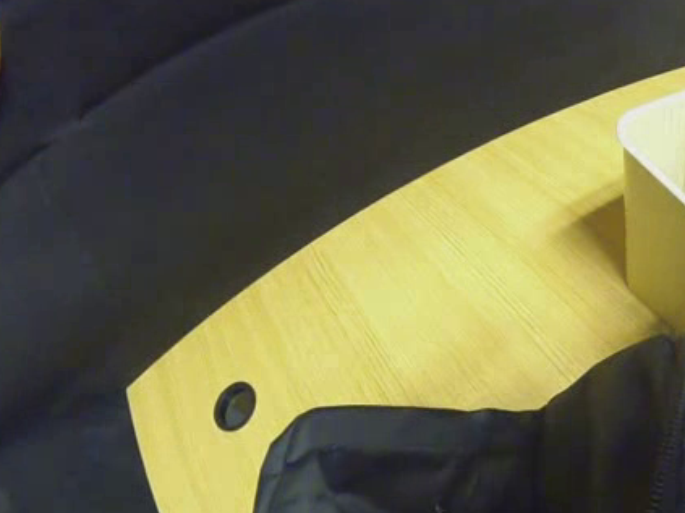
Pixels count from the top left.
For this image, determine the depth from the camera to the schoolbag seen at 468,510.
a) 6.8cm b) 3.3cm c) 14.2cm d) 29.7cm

d

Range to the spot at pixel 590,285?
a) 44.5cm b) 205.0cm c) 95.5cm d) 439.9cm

a

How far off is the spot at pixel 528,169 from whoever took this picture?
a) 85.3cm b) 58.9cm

b

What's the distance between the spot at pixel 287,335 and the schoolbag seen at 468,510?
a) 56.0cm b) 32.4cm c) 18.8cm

b

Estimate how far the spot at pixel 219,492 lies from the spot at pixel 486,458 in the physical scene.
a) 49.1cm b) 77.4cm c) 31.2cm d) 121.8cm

c

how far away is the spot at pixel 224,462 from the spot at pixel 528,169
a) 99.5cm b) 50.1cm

b

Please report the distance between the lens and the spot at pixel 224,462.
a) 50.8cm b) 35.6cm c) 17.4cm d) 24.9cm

a

